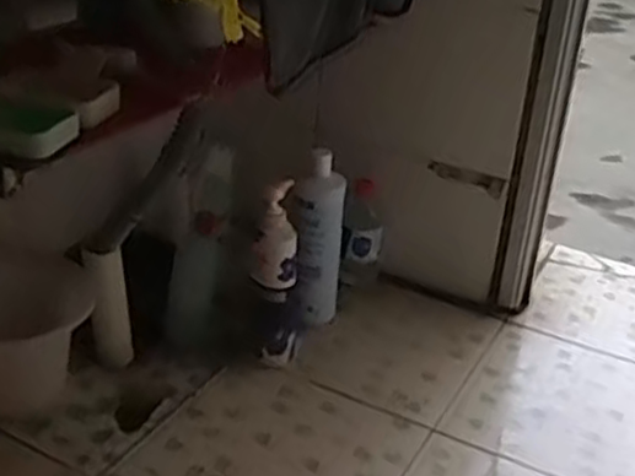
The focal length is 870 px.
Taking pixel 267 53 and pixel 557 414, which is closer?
pixel 267 53

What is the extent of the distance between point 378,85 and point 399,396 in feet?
1.489

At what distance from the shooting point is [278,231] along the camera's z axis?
3.747ft

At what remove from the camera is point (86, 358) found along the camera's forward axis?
119.0 cm

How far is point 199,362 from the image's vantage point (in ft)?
4.092

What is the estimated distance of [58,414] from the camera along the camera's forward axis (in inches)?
43.34

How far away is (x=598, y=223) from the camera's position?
2011 millimetres

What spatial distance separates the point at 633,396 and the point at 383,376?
0.344 metres

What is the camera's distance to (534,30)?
1199 mm

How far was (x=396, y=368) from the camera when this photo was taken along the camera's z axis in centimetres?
123.6

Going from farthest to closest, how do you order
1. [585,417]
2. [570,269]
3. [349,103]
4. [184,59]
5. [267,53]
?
1. [570,269]
2. [349,103]
3. [585,417]
4. [184,59]
5. [267,53]

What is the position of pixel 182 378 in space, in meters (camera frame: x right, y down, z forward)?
(-0.187, 0.195, 1.208)

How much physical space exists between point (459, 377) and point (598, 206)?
104.9 centimetres

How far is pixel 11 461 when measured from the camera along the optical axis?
1039mm

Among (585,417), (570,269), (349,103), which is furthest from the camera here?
(570,269)

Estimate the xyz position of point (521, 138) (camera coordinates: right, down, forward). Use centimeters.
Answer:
(30.0, -14.7, 128.1)

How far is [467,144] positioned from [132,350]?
573mm

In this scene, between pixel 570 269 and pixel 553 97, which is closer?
pixel 553 97

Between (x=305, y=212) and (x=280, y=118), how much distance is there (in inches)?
7.55

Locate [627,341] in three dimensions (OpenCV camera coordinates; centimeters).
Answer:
(47.0, 15.8, 132.0)

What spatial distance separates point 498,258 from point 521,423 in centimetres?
31.0

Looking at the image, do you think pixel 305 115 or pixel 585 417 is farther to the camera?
pixel 305 115

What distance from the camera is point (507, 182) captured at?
4.299ft
